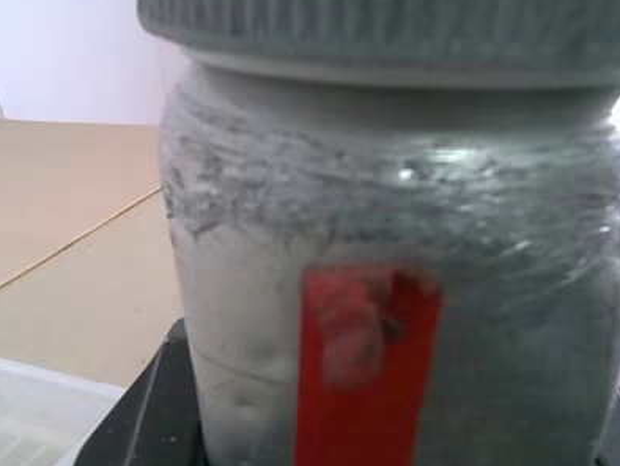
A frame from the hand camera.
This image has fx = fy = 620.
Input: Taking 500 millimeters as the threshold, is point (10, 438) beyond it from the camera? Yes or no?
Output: no
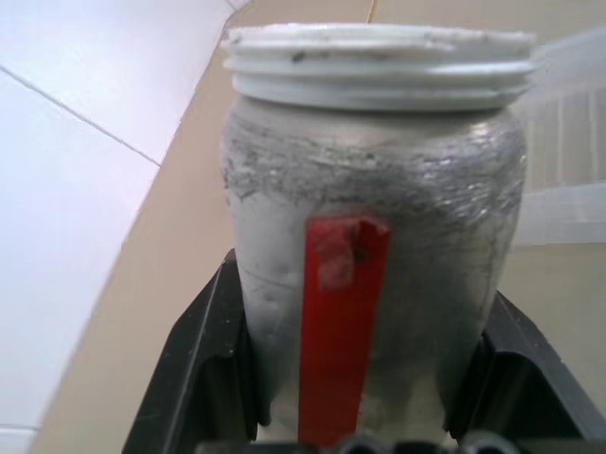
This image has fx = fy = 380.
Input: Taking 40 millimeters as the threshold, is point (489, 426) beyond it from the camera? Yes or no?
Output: yes
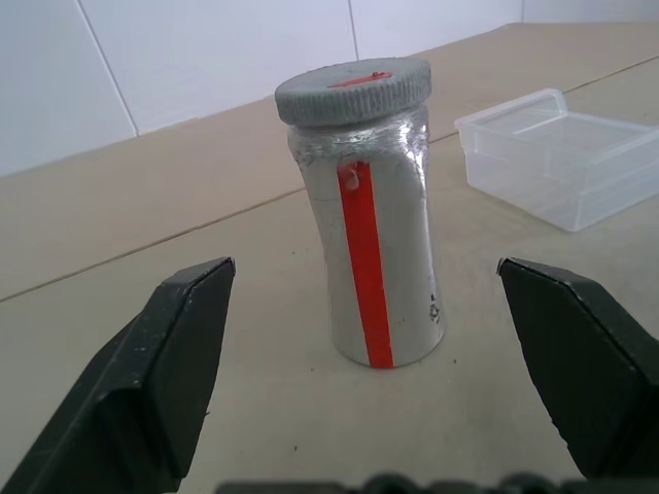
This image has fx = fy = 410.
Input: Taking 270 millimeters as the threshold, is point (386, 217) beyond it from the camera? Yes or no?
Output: no
